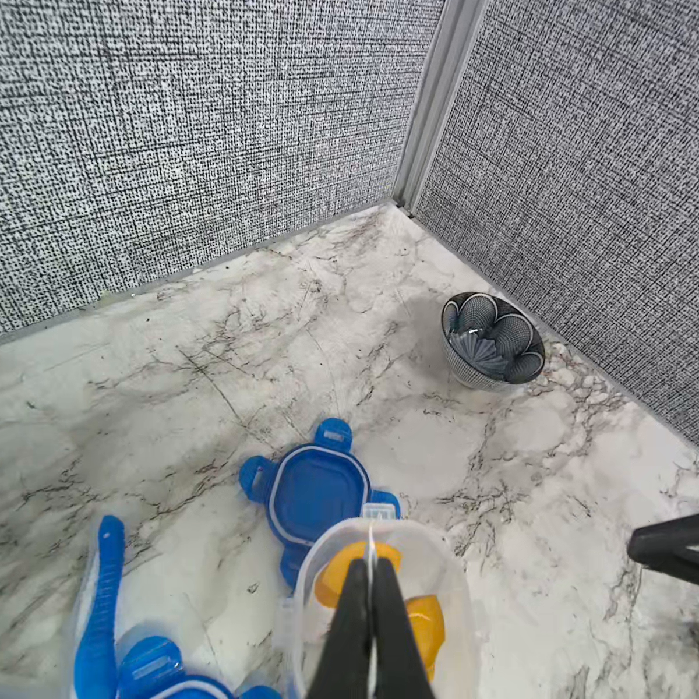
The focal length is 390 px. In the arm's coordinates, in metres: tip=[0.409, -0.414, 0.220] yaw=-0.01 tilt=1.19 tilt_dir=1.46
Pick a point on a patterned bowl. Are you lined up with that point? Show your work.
Patterned bowl: at (533, 357)
Going straight down, the gripper lands at: (306, 635)
Gap right in the image ≈ 0.222 m
Gap up in the image ≈ 0.236 m
Image right, in the arm's axes = (cos(yaw), sin(yaw)) = (cos(-0.01), sin(-0.01)) = (1.000, -0.010)
Image up, in the arm's axes = (-sin(yaw), cos(yaw)) = (0.010, 1.000)
Move = gap right * image right + gap up * image up = 0.222 * (1.000, -0.010) + 0.236 * (0.010, 1.000) = (0.224, 0.234) m
New position = tip + move = (0.409, -0.414) + (0.224, 0.234) = (0.633, -0.180) m
Distance to move = sqrt(0.224^2 + 0.234^2) = 0.324 m
Lined up (within 0.02 m)? 0.324 >= 0.02, so no
